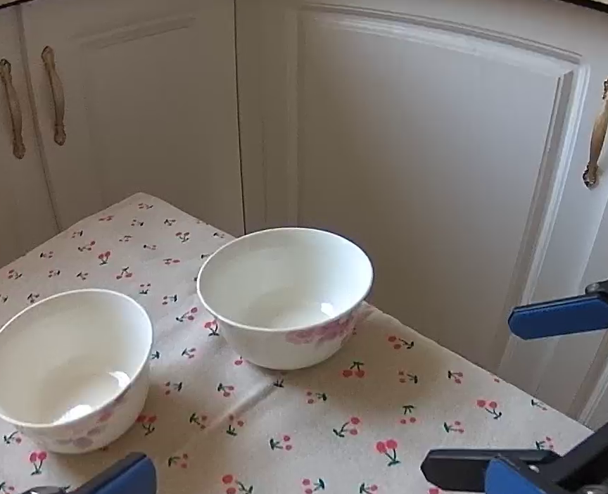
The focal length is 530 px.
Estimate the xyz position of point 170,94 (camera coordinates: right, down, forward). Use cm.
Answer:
(-21.3, -25.0, 80.6)

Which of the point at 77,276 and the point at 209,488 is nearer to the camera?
the point at 209,488

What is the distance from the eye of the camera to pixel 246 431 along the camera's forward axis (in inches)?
11.42

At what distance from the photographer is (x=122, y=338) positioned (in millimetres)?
319

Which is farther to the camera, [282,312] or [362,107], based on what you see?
[362,107]

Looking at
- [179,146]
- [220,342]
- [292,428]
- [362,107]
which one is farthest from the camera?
[179,146]

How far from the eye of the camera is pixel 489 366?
79.8 cm

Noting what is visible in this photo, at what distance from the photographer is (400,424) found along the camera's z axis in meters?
0.292

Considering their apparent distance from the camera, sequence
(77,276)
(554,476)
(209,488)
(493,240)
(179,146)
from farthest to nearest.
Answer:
(179,146), (493,240), (77,276), (209,488), (554,476)

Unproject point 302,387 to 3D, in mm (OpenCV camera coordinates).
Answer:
(-1, 87, 317)

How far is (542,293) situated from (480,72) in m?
0.314

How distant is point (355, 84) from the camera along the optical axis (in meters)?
0.757

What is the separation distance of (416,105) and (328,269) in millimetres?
422

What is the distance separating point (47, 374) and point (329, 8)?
63.5cm

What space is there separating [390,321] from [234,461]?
6.12 inches

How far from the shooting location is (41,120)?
64.9 centimetres

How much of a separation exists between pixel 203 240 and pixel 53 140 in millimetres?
368

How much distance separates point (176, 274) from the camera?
419mm

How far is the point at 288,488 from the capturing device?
259 mm

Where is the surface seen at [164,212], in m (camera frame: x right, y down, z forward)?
(-0.138, -0.036, 0.508)

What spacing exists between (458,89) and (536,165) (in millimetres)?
140

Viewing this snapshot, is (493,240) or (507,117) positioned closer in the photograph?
(507,117)

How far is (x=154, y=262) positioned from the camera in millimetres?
434
